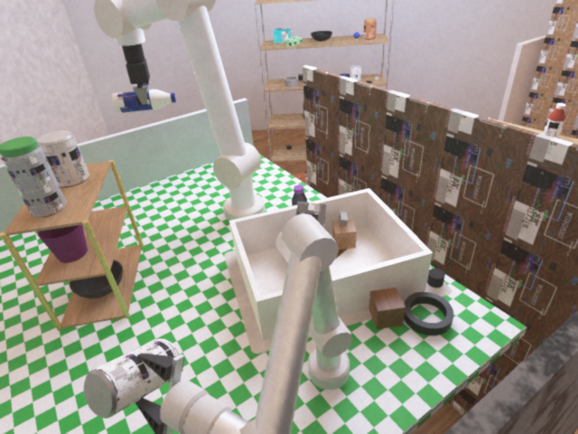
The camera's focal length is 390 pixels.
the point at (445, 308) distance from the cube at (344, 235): 0.311 m
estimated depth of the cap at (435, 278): 0.932 m
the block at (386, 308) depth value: 0.827 m
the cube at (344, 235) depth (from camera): 1.054 m
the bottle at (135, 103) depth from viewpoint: 1.181 m
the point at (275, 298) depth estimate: 0.797 m
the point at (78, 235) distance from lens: 0.871 m
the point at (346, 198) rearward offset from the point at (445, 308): 0.223 m
